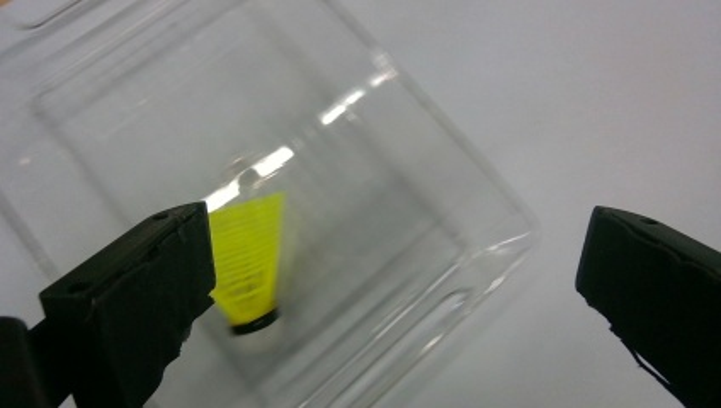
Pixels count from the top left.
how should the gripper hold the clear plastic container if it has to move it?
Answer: gently, by the rim
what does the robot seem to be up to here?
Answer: picking from or placing into a container
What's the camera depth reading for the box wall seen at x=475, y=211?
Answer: Approx. 22.8 cm
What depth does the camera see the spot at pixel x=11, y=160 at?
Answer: Approx. 22.2 cm
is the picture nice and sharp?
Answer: no, it's rather blurry, as if something was moving.
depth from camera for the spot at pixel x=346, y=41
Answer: Approx. 24.4 cm
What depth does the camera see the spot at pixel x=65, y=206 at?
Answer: Approx. 21.9 cm
